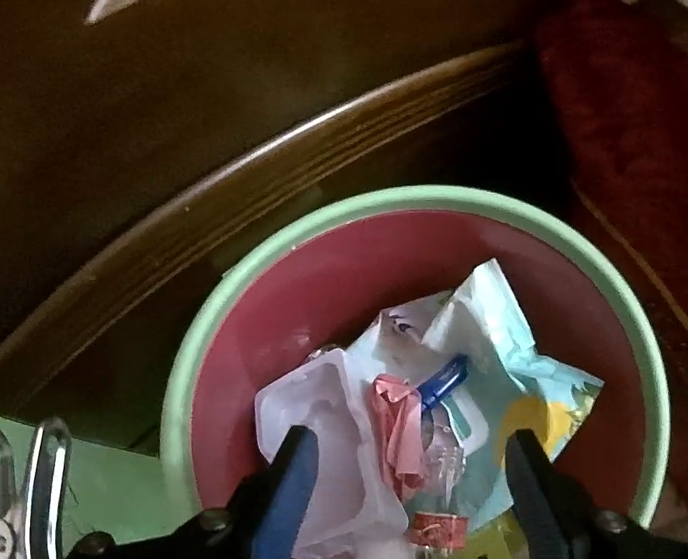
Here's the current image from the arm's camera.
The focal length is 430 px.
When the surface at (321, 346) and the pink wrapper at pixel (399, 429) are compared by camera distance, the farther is the surface at (321, 346).
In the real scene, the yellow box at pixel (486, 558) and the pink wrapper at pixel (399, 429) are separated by 0.09 metres, point to point.
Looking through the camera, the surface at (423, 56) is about 0.20 metres away.
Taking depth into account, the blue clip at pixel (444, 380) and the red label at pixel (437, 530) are 0.09 metres apart.
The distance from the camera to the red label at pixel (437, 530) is 0.20 metres.
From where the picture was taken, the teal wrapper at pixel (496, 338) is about 0.23 metres away.
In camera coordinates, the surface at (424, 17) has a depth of 0.18 metres.
